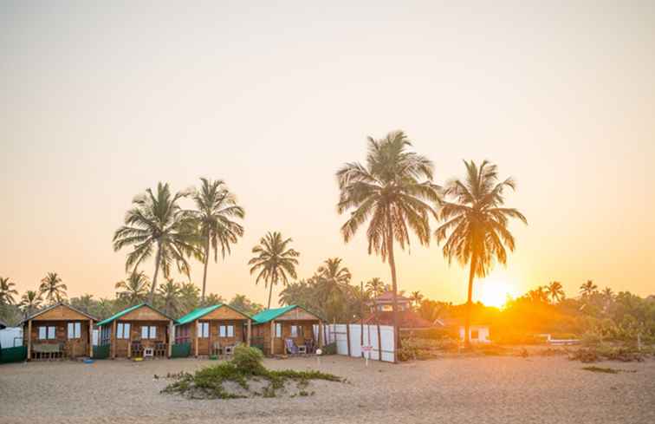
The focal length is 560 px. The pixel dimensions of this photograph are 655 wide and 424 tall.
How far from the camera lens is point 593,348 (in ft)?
141

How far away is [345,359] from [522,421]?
23618mm

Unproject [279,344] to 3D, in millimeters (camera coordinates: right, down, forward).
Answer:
(-3801, 10480, 43969)

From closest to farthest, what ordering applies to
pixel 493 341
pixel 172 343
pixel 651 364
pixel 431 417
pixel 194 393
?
pixel 431 417, pixel 194 393, pixel 651 364, pixel 172 343, pixel 493 341

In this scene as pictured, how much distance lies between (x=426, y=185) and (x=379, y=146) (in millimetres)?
4237

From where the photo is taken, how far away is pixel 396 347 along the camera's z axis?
35.8m

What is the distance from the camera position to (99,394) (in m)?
21.0

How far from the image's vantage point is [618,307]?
79.6m

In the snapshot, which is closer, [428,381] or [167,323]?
[428,381]

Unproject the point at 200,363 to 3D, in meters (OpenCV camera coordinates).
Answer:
(-8.11, 9.69, 35.53)

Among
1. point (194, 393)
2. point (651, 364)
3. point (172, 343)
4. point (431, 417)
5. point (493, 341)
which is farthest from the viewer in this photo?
point (493, 341)

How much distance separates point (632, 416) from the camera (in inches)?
665

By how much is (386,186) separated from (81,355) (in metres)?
25.3

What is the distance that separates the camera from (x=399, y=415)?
56.3 ft

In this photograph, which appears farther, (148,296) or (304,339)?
(148,296)

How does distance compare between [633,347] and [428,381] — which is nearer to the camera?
[428,381]

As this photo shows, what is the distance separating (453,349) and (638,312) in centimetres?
4249

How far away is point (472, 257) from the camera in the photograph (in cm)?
4494

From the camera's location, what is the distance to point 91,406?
18.3 m

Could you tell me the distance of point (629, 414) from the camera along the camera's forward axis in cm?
1733

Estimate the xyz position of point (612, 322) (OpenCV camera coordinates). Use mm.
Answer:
(34990, 13527, 68375)

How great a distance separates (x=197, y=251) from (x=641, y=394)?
3903cm

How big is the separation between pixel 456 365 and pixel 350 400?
15.2 meters
